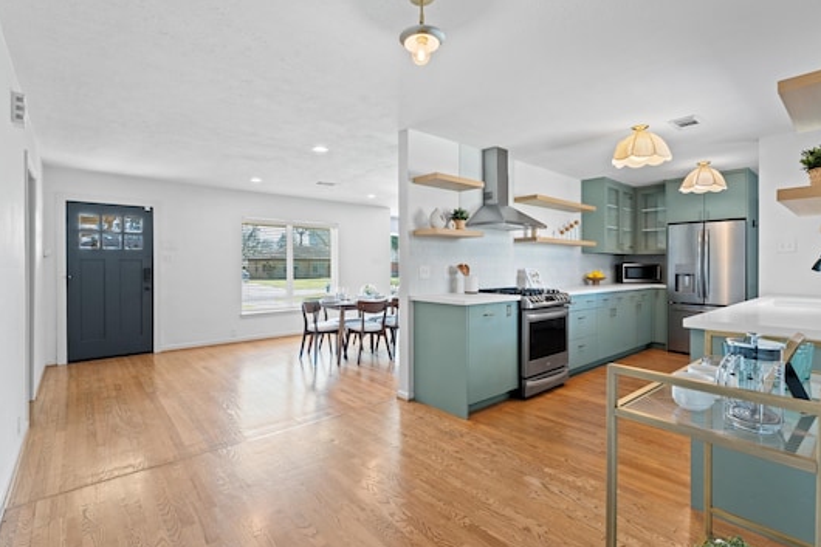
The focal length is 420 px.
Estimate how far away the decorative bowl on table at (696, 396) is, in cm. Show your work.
Edges: (671, 396), (716, 396)
True span ≈ 12.2 cm
Span in the image = 716 − 671 = 45 px
Depth = focal length × true span / span in the image = 420 × 12.2 / 45 = 113.9 cm
